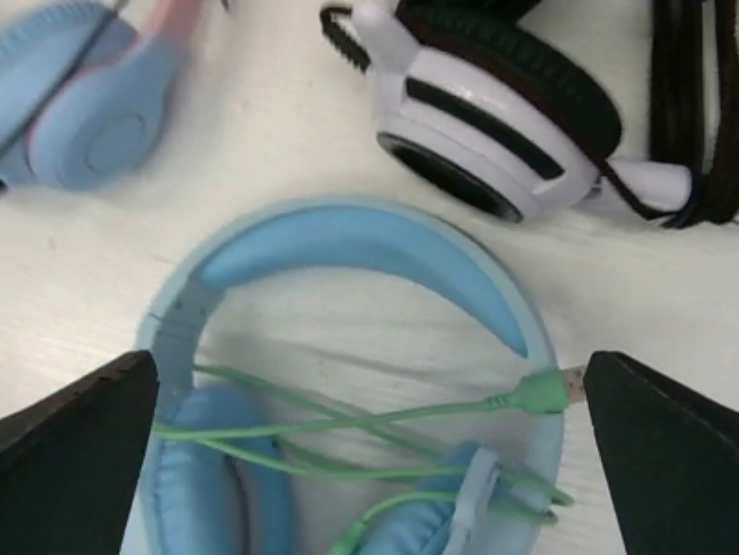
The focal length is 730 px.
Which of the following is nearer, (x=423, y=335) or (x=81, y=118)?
(x=81, y=118)

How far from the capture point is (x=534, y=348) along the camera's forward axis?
27.7 cm

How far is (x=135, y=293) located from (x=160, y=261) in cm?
2.1

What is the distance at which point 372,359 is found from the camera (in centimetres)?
34.6

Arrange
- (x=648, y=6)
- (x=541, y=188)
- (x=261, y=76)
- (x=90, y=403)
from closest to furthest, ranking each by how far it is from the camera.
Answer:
(x=90, y=403) → (x=541, y=188) → (x=648, y=6) → (x=261, y=76)

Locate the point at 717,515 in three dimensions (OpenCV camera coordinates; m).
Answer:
(0.045, 0.031, 0.093)

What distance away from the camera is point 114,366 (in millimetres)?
136

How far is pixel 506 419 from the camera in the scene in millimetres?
335

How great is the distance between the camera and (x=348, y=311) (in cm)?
34.6

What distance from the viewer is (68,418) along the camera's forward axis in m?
0.109

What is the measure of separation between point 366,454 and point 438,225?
124mm

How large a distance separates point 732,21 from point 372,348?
0.202 metres

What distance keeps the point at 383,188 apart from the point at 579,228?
0.092m

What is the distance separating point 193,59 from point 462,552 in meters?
0.254

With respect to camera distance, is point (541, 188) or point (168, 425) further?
point (168, 425)

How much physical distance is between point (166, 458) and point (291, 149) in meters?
0.152

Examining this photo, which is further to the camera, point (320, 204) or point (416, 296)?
point (416, 296)

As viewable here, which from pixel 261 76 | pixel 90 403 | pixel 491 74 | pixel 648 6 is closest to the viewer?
pixel 90 403

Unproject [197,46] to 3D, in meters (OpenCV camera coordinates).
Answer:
(-0.084, -0.113, 0.350)

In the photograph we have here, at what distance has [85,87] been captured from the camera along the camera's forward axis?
29.1cm

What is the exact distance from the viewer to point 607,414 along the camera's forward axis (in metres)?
0.136

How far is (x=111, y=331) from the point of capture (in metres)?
0.370

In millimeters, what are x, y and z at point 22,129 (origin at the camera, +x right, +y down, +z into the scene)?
(-141, -60, 291)
